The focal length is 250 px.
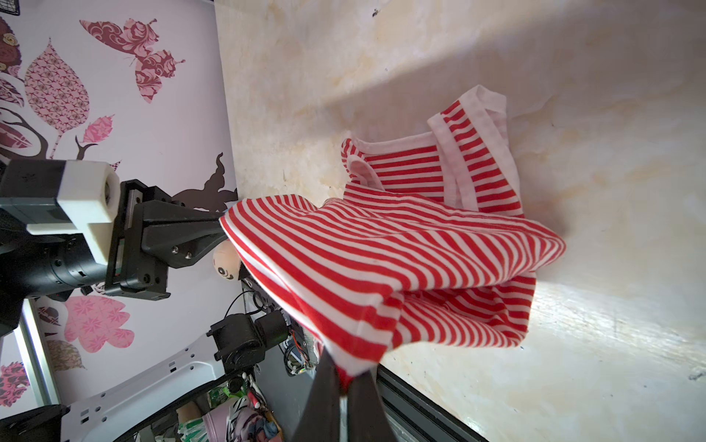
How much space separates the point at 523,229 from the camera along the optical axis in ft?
0.560

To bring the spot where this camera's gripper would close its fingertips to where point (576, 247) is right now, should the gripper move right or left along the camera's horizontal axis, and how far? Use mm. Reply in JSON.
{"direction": "right", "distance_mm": 163}

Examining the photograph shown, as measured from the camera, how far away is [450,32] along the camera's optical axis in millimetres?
214

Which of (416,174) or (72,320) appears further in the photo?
(72,320)

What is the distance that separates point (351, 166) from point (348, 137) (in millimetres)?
42

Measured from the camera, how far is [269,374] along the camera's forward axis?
2.338 ft

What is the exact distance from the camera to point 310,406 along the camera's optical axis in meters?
0.064

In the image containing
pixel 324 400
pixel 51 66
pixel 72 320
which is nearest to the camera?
pixel 324 400

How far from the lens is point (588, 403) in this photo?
7.05 inches

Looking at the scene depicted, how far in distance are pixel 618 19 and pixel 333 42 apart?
0.894 feet

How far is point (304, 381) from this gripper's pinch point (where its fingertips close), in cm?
54.2

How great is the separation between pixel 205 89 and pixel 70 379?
72.1cm

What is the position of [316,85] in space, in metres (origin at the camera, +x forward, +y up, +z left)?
(0.366, 0.172, 0.041)

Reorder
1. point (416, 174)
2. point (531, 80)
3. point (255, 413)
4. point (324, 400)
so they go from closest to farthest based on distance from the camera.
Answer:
1. point (324, 400)
2. point (531, 80)
3. point (416, 174)
4. point (255, 413)

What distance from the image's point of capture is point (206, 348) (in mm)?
440

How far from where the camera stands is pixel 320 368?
77mm

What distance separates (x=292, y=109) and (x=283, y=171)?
111 mm

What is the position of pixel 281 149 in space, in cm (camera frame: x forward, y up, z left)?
(47.3, 10.9, 11.9)

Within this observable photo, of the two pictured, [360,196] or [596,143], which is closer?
[596,143]

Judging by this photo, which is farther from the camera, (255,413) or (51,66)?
(255,413)

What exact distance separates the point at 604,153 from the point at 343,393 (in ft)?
0.665

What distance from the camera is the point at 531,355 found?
20.2cm

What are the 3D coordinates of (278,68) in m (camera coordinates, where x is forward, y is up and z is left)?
(0.438, 0.234, 0.115)

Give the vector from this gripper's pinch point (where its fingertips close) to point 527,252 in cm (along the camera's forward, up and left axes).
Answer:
(5.9, 2.6, -11.5)

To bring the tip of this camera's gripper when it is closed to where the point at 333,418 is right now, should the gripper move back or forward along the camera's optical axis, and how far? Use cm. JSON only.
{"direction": "back", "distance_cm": 3.4}

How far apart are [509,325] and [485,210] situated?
0.272 ft

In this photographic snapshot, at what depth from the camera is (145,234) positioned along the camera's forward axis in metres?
0.227
